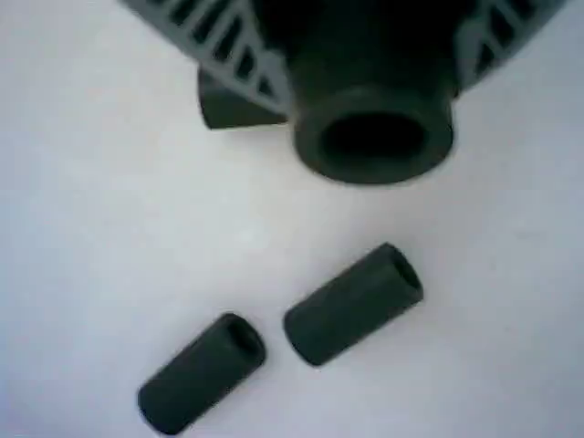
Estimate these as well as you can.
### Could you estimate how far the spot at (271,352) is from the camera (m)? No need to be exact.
0.23 m.

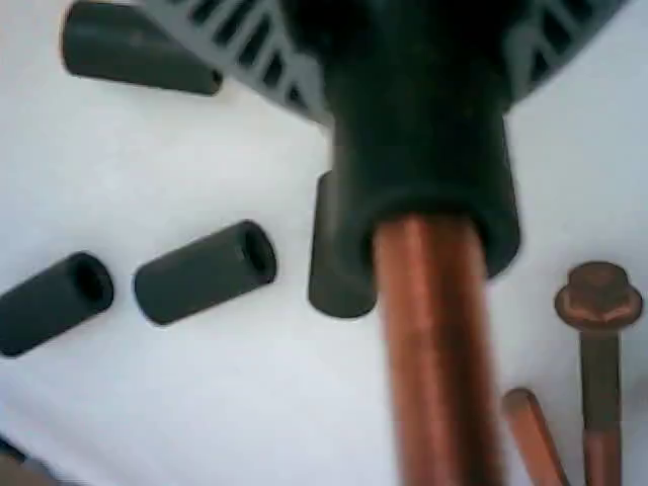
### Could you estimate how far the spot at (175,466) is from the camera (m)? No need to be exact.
0.21 m.

